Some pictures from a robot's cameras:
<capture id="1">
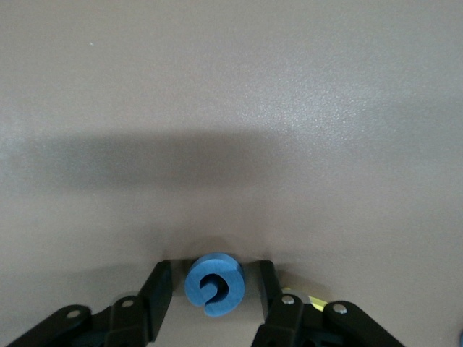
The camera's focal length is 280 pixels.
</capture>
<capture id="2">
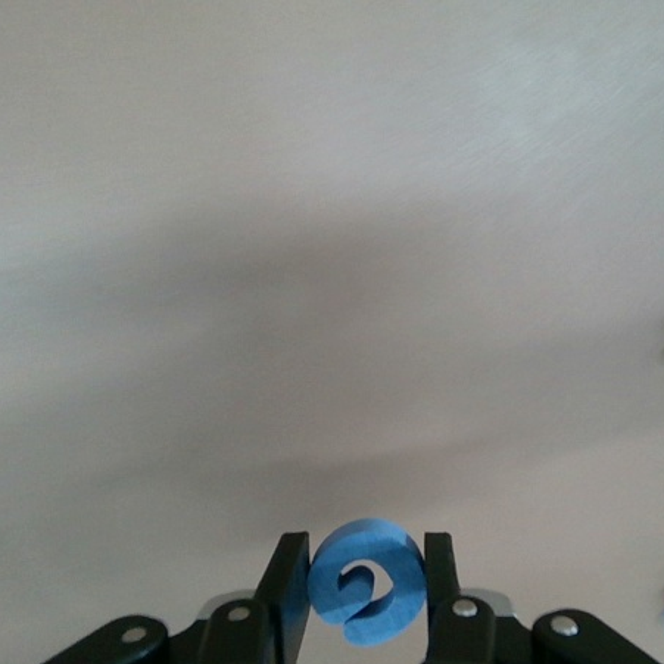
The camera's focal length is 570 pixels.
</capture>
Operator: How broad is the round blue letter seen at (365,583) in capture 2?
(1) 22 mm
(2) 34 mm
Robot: 2
